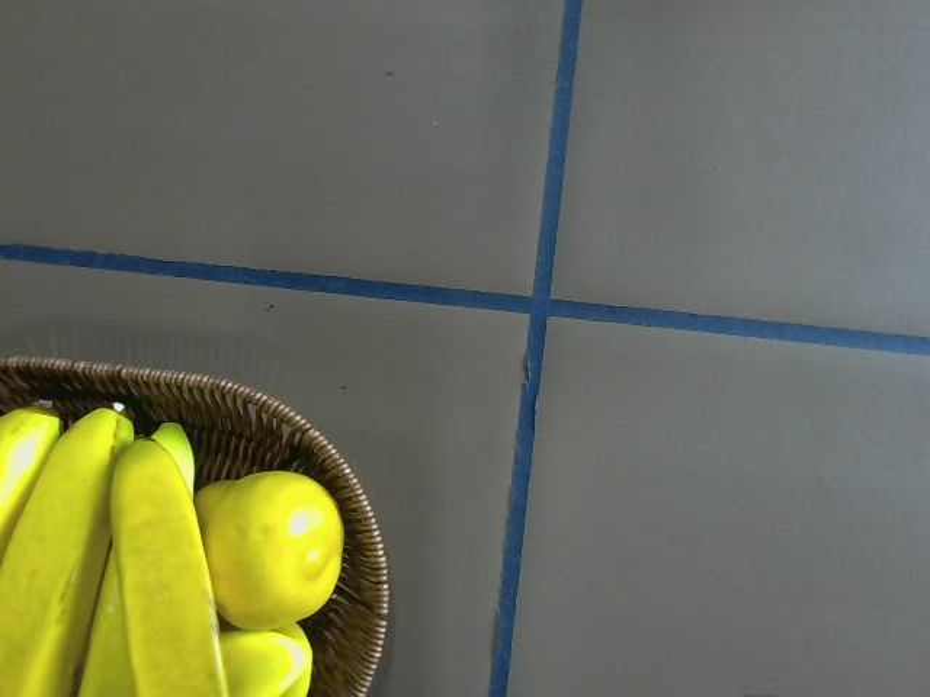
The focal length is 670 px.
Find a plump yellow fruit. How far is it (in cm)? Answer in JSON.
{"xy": [269, 523], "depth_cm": 32.4}
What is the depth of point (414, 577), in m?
0.393
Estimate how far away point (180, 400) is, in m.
0.371
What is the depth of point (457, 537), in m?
0.392
